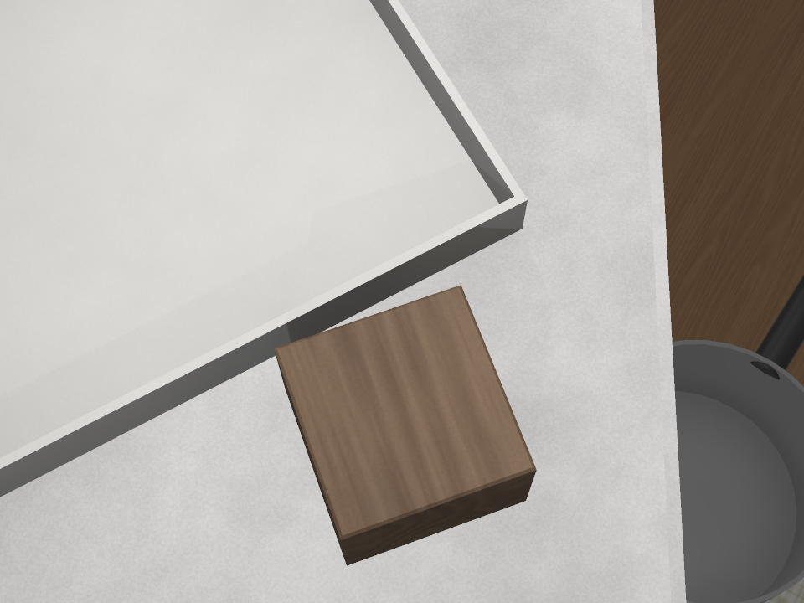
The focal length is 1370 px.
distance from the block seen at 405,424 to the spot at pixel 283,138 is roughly 11.1cm
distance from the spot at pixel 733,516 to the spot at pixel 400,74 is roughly 58.8cm
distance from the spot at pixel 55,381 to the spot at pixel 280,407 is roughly 6.4cm
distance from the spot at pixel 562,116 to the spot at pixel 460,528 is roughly 13.2cm
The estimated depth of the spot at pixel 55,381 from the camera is 38.8cm.
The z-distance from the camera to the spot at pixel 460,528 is 37.5cm.
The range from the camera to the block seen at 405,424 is 34.9cm.
